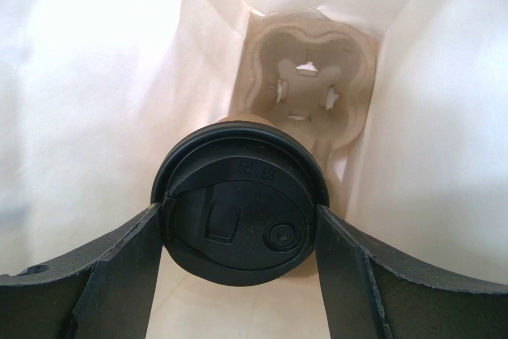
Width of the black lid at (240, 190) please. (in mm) About 77 mm
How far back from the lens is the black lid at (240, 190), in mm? About 134 mm
